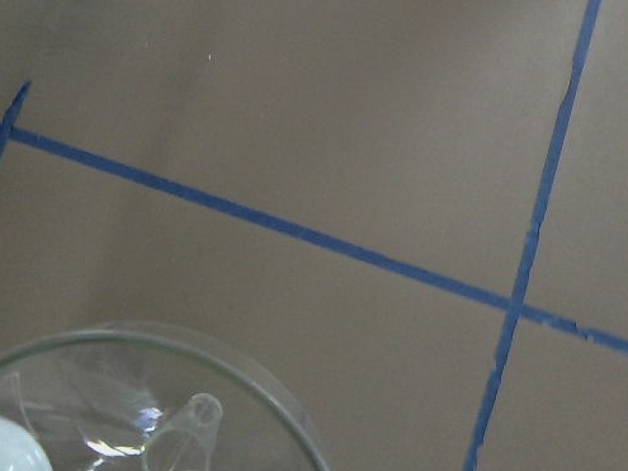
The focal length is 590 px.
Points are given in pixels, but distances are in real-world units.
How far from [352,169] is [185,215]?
0.128 m

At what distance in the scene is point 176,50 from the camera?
44.0 cm

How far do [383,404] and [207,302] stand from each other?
5.74 inches

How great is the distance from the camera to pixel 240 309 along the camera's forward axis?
0.426 m

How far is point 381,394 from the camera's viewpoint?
0.427 meters

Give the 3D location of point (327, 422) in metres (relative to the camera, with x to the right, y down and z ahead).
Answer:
(0.010, 0.132, 0.423)

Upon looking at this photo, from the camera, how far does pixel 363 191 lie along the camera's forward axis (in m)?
0.440

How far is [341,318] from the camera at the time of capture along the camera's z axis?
0.431m

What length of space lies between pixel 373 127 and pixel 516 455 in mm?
259

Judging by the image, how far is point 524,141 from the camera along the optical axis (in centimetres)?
45.2

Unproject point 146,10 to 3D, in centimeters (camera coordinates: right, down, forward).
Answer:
(-12.8, -17.2, 44.1)

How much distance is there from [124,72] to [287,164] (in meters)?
0.140

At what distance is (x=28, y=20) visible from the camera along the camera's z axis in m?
0.435

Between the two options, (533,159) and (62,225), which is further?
(533,159)

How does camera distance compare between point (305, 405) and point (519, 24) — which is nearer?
point (305, 405)

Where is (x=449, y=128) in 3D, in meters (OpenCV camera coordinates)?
(0.103, -0.081, 0.449)

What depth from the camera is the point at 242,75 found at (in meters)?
0.442

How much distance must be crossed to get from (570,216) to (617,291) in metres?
0.065

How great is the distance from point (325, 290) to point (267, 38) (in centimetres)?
19.6

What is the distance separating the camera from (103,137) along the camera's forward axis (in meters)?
0.431
